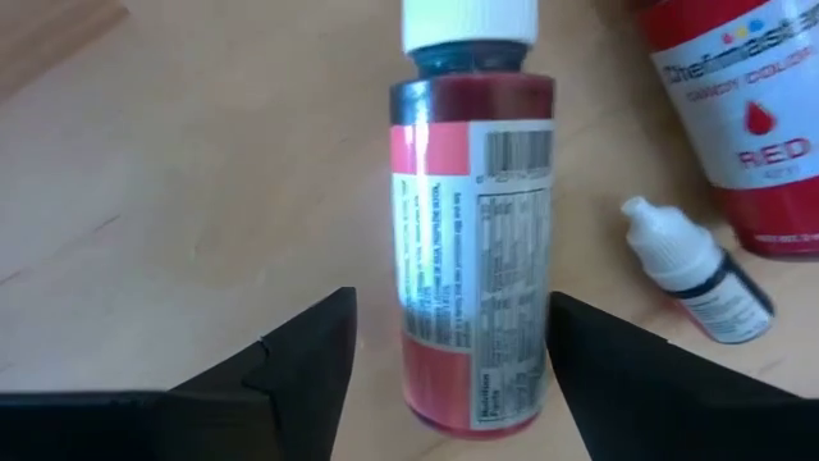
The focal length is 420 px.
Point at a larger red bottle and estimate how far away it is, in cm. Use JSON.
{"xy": [474, 108], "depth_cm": 7.1}
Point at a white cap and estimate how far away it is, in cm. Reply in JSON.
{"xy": [442, 21], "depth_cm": 7.3}
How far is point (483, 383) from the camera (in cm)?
8.4
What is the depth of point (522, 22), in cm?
7.4
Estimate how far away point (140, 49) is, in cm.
9.6
